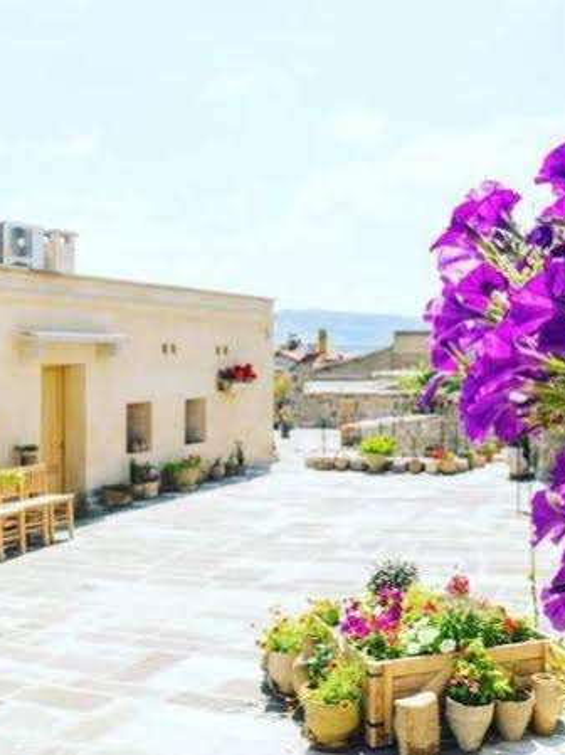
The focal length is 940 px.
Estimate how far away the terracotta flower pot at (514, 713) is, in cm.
599.2
